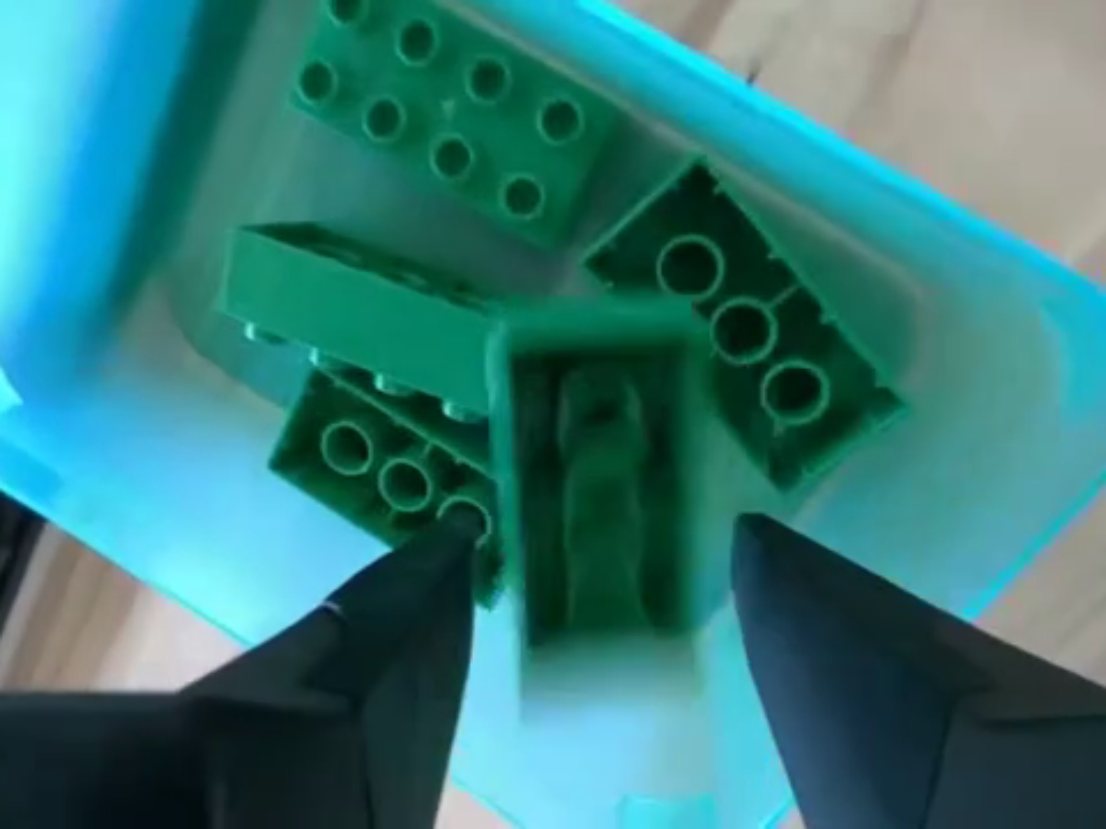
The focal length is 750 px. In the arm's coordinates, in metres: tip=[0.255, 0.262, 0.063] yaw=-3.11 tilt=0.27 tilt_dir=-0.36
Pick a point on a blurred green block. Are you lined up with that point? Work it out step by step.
Blurred green block: pixel (600, 519)
Going straight down, the gripper lands at: (624, 533)
Error right in the image: about -0.004 m
Error up in the image: about 0.001 m
Image right, in the arm's axes = (cos(yaw), sin(yaw)) = (cos(-3.11), sin(-3.11)) = (-1.000, -0.032)
Image up, in the arm's axes = (-sin(yaw), cos(yaw)) = (0.032, -1.000)
Move = error right * image right + error up * image up = -0.004 * (-1.000, -0.032) + 0.001 * (0.032, -1.000) = (0.004, -0.001) m
Goal = tip + move = (0.255, 0.262) + (0.004, -0.001) = (0.259, 0.261) m
Length of the move = sqrt(0.004^2 + (-0.001)^2) = 0.004 m
Lined up (within 0.02 m)? 0.004 < 0.02, so yes
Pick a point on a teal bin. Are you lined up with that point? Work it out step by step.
Teal bin: pixel (1005, 367)
Going straight down, the gripper lands at: (624, 533)
Error right in the image: about 0.071 m
Error up in the image: about 0.017 m
Image right, in the arm's axes = (cos(yaw), sin(yaw)) = (cos(-3.11), sin(-3.11)) = (-1.000, -0.032)
Image up, in the arm's axes = (-sin(yaw), cos(yaw)) = (0.032, -1.000)
Move = error right * image right + error up * image up = 0.071 * (-1.000, -0.032) + 0.017 * (0.032, -1.000) = (-0.070, -0.019) m
Goal = tip + move = (0.255, 0.262) + (-0.070, -0.019) = (0.185, 0.243) m
Length of the move = sqrt((-0.070)^2 + (-0.019)^2) = 0.073 m
Lined up (within 0.02 m)? 0.073 >= 0.02, so no
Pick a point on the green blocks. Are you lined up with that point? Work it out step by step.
Green blocks: pixel (452, 116)
Going straight down, the gripper lands at: (624, 533)
Error right in the image: about -0.043 m
Error up in the image: about 0.067 m
Image right, in the arm's axes = (cos(yaw), sin(yaw)) = (cos(-3.11), sin(-3.11)) = (-1.000, -0.032)
Image up, in the arm's axes = (-sin(yaw), cos(yaw)) = (0.032, -1.000)
Move = error right * image right + error up * image up = -0.043 * (-1.000, -0.032) + 0.067 * (0.032, -1.000) = (0.045, -0.066) m
Goal = tip + move = (0.255, 0.262) + (0.045, -0.066) = (0.300, 0.196) m
Length of the move = sqrt(0.045^2 + (-0.066)^2) = 0.080 m
Lined up (within 0.02 m)? 0.080 >= 0.02, so no
